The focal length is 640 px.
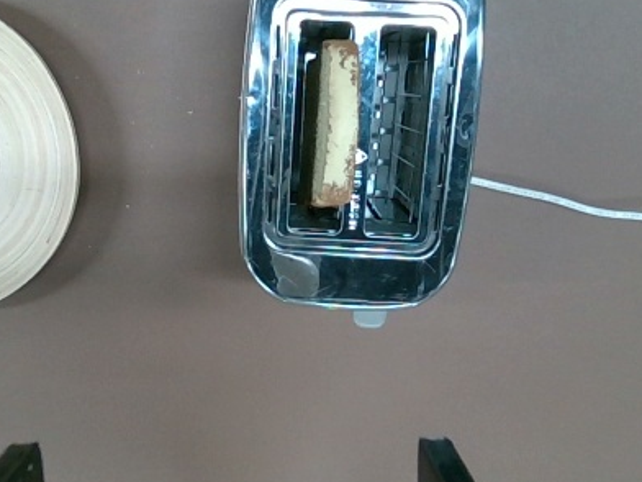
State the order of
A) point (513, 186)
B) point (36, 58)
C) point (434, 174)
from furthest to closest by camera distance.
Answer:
1. point (513, 186)
2. point (36, 58)
3. point (434, 174)

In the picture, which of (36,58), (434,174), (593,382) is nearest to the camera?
(434,174)

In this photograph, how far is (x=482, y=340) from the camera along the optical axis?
2.131 feet

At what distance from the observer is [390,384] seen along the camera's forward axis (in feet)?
2.159

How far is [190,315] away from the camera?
2.074 feet

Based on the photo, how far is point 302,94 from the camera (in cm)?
42.0

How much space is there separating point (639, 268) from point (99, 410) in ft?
1.845

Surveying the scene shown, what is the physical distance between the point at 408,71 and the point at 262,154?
0.150 m

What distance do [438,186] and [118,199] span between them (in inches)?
12.65

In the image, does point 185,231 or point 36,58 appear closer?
point 36,58

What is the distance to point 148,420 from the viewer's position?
0.658 m

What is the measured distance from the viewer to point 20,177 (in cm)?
56.8

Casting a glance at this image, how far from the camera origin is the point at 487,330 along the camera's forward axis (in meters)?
0.647

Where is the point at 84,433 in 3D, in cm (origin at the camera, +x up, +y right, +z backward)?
(-20.4, -25.1, -65.9)

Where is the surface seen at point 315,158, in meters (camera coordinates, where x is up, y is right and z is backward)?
(0.052, -0.004, -0.399)

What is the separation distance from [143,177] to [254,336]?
19.3 cm

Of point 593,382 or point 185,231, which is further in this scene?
point 593,382

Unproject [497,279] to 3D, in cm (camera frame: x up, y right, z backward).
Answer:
(-3.7, 17.1, -63.4)

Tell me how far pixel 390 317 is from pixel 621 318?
22.8cm

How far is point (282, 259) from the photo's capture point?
432mm

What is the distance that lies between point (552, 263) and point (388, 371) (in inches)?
7.58

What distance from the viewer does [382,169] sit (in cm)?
52.0

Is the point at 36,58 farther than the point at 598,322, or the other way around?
the point at 598,322
